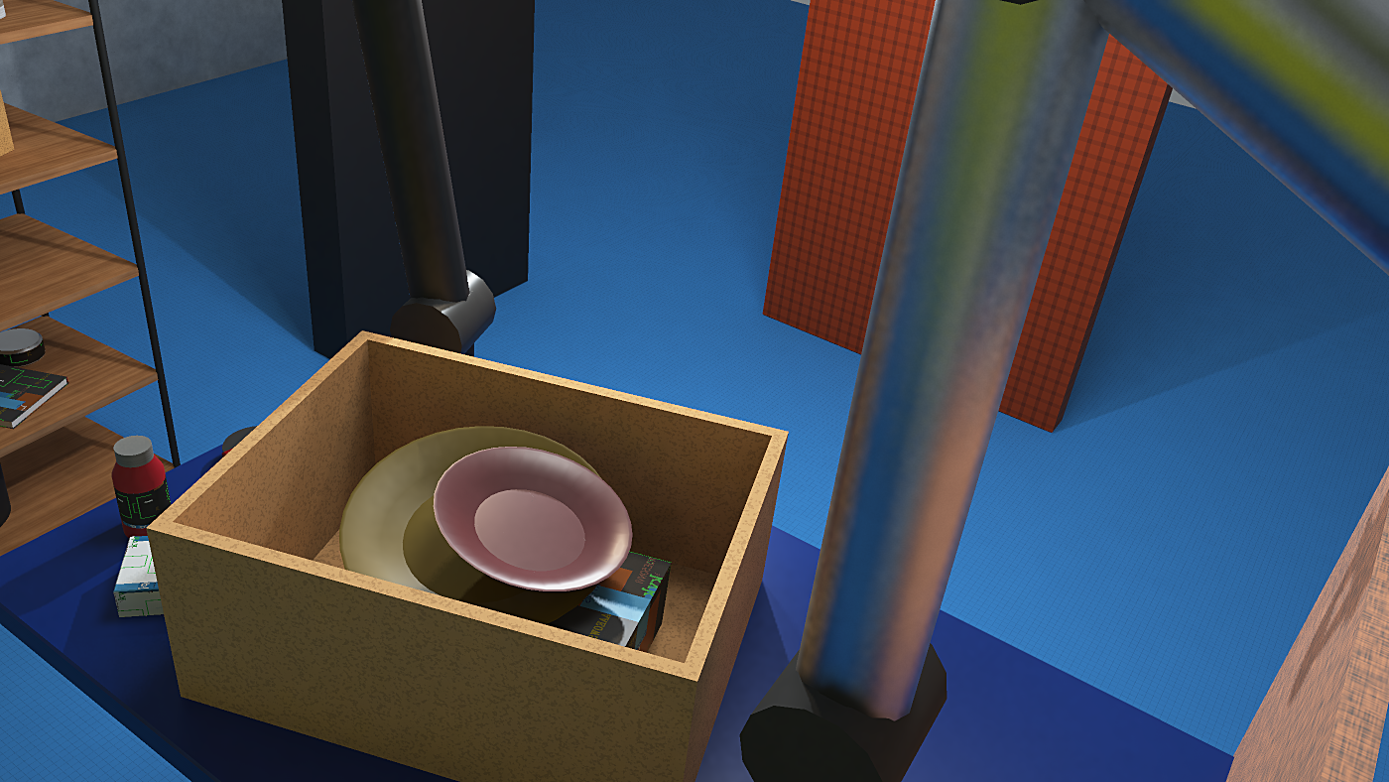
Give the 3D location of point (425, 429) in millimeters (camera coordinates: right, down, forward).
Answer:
(-252, 36, 1067)

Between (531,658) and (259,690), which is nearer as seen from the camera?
(531,658)

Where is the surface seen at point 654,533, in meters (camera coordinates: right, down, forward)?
(-0.037, 0.132, 1.058)

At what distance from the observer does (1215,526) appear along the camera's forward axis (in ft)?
7.659

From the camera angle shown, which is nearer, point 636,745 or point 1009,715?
point 636,745

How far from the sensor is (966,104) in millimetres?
480

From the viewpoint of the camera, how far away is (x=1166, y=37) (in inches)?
16.99

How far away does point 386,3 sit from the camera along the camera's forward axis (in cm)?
96.4

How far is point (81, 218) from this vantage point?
295.7cm

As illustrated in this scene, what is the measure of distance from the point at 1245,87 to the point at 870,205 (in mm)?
2197

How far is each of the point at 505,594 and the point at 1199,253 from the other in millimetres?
3173

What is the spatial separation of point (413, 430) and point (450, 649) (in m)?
0.342

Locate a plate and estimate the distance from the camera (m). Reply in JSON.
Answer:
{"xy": [533, 519], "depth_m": 0.910}

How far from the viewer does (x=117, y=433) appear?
2.227 metres

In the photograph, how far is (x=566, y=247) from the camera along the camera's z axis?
3.100 meters

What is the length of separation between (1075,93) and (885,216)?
7.014 ft

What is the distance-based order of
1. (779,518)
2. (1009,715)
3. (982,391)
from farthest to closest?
(779,518), (1009,715), (982,391)

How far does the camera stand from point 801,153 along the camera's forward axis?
8.649ft
